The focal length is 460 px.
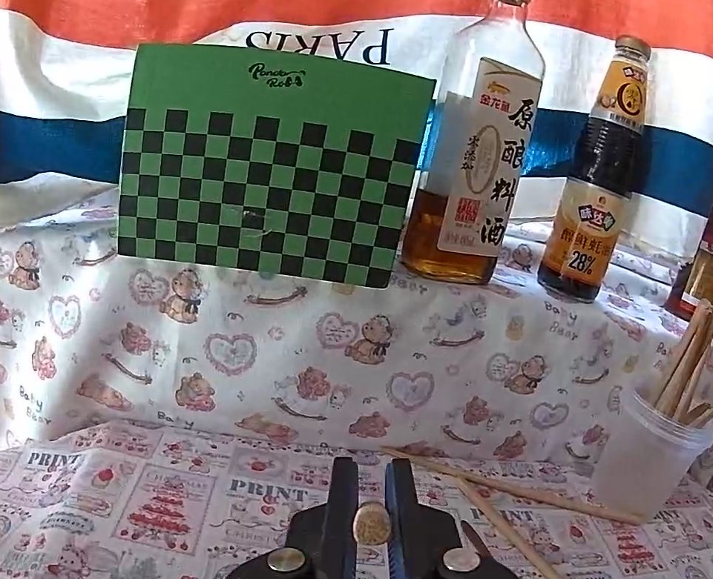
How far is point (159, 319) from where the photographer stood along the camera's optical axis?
29.5 cm

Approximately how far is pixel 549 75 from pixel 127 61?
1.088 ft

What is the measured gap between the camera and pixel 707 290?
1.240 ft

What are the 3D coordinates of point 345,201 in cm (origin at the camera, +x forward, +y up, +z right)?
(26.1, 5.1, -0.6)

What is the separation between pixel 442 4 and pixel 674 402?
0.351 meters

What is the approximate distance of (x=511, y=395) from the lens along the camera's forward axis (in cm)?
34.7

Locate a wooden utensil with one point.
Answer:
[369,524]

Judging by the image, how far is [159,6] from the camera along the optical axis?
10.92 inches

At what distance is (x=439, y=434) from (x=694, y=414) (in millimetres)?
219

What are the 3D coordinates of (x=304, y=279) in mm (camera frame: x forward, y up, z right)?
(298, 7, -34)

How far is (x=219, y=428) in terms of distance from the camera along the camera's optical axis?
320 millimetres

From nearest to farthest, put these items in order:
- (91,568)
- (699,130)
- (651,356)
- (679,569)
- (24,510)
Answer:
(91,568) → (24,510) → (679,569) → (699,130) → (651,356)

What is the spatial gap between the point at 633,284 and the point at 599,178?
0.590ft

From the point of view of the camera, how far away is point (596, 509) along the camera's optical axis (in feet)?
1.014

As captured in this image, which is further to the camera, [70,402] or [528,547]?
[70,402]

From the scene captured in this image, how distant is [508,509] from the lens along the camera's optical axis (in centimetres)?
30.8

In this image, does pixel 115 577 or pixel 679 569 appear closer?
pixel 115 577

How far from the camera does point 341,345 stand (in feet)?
1.019
